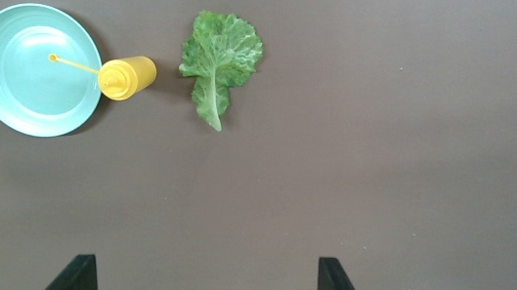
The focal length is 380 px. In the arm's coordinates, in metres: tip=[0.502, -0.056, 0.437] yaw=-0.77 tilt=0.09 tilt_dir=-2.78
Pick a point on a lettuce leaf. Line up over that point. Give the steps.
Lettuce leaf: pixel (219, 61)
Where the gripper would land: (236, 112)
Error right in the image ~ -0.023 m
Error up in the image ~ 0.082 m
Image right, in the arm's axes = (cos(yaw), sin(yaw)) = (cos(-0.77), sin(-0.77)) = (0.718, -0.696)
Image up, in the arm's axes = (-sin(yaw), cos(yaw)) = (0.696, 0.718)
Move = error right * image right + error up * image up = -0.023 * (0.718, -0.696) + 0.082 * (0.696, 0.718) = (0.041, 0.075) m
Target = tip + move = (0.502, -0.056) + (0.041, 0.075) = (0.543, 0.019) m
Distance to move = sqrt(0.041**2 + 0.075**2) = 0.085 m
Already lined up (within 0.02 m)? 0.085 >= 0.02, so no
